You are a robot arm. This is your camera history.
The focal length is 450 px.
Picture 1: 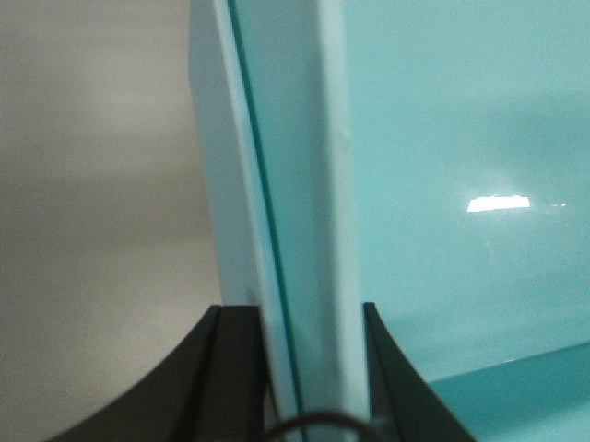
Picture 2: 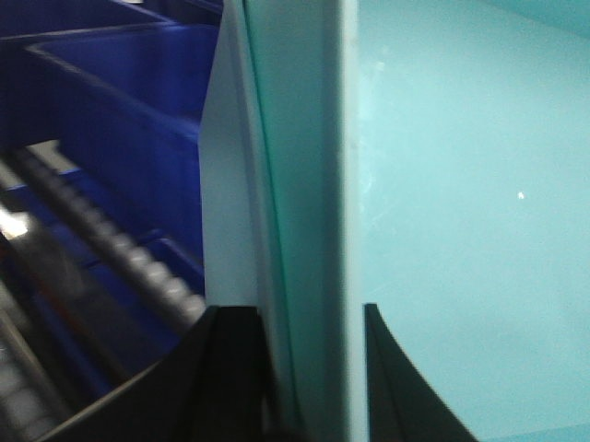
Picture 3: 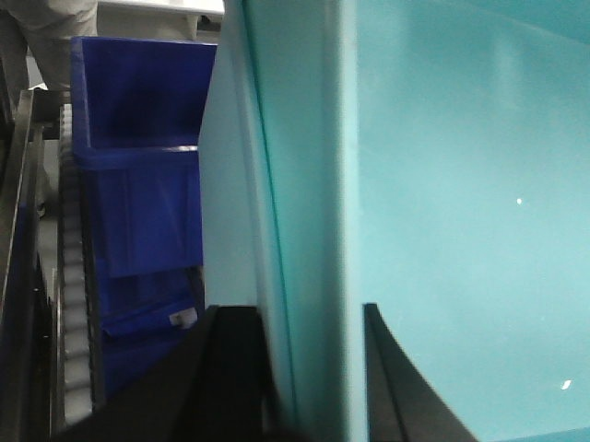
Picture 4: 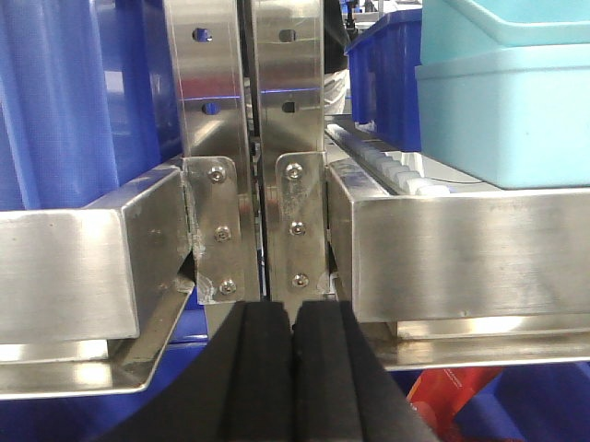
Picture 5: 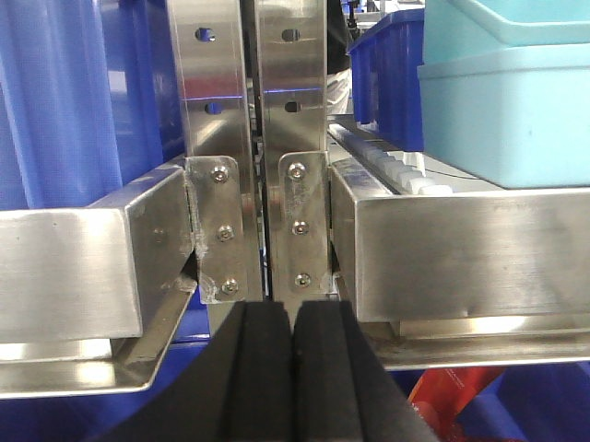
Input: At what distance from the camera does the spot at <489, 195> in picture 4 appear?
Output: 232 mm
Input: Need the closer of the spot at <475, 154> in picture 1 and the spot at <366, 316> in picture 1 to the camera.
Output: the spot at <366, 316> in picture 1
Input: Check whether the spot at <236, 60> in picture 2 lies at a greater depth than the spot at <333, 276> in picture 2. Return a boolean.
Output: true
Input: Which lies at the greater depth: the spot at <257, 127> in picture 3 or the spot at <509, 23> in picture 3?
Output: the spot at <509, 23> in picture 3
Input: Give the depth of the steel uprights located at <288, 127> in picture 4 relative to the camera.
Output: 340 mm
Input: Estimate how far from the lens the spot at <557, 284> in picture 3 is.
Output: 231 mm
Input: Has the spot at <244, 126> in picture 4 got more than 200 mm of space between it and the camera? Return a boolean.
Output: true
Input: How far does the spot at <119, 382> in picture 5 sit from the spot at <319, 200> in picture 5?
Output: 188 mm
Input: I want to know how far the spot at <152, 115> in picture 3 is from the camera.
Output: 836 mm
